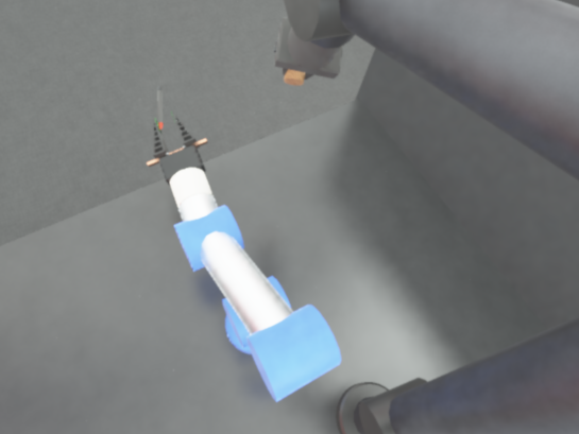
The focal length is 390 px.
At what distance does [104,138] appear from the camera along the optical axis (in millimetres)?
1864

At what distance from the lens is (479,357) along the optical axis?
79.8cm

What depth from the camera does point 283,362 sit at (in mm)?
457

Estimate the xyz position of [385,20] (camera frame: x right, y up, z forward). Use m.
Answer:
(0.067, 0.137, 0.269)

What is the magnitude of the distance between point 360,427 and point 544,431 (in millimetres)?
446

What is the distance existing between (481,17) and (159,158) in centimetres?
63.1

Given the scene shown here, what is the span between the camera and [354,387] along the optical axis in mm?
713

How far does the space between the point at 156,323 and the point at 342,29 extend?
2.062ft

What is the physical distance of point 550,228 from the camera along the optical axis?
725 mm

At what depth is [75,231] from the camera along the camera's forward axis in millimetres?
807

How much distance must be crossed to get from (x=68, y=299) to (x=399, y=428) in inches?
24.60

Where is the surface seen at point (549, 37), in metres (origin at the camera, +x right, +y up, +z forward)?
(0.125, 0.086, 0.185)

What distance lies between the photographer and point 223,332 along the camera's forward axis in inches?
29.85

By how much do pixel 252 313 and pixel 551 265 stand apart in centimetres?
61.0

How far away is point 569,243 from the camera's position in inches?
27.74

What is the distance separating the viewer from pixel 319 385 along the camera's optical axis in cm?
73.9

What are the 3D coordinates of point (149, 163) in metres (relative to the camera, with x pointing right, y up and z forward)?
(-0.264, 0.100, 0.734)

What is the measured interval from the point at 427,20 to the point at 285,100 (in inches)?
76.19
